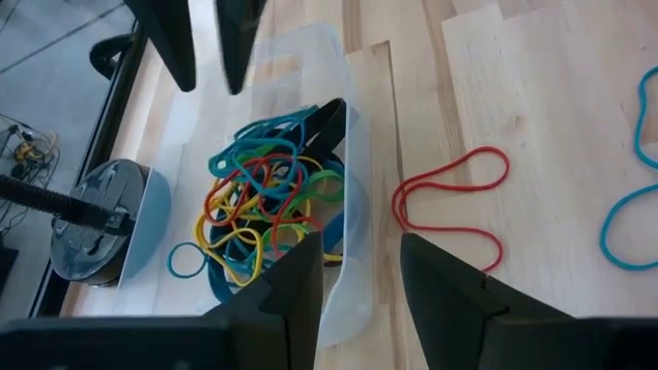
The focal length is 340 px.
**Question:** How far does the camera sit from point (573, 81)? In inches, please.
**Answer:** 8 inches.

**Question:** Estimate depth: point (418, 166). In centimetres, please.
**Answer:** 23 centimetres.

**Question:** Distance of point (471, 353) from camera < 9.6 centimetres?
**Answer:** Yep.

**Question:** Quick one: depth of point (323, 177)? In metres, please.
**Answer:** 0.23 metres.

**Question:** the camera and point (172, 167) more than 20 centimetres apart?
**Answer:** Yep.

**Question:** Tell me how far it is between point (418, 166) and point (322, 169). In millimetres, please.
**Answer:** 67 millimetres.

